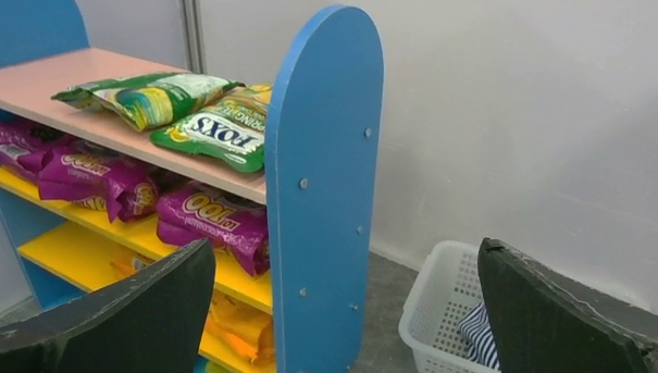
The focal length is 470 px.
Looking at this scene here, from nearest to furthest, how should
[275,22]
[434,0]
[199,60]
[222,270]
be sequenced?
[222,270] < [434,0] < [275,22] < [199,60]

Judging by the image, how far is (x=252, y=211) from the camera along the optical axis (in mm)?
488

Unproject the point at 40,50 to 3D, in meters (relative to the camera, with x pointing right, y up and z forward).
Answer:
(-0.405, 0.191, 0.680)

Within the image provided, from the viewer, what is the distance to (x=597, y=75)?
0.636 m

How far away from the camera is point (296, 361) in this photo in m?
0.518

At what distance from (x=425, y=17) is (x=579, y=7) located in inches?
8.75

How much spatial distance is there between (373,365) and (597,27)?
0.582 metres

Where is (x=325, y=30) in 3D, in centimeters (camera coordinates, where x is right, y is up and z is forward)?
(-0.2, 12.5, 38.1)

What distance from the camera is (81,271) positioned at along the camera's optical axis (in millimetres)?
690

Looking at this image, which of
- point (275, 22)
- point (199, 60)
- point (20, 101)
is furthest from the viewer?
point (199, 60)

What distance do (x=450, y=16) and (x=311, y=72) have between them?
1.419 feet

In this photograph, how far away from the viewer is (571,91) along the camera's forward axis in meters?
0.663

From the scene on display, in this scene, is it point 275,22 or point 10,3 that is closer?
point 10,3

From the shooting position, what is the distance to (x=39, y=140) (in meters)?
0.654

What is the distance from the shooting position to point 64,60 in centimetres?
67.9

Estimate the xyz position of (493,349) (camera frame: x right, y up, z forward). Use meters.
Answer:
(0.253, -0.251, 0.705)

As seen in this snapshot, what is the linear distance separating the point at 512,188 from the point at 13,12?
77.2 cm

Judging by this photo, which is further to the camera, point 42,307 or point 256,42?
point 256,42

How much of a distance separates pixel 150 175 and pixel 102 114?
0.268ft

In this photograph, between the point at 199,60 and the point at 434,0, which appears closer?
the point at 434,0

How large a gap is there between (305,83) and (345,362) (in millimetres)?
459

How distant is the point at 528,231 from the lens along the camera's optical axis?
78.9cm

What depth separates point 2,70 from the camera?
636 mm
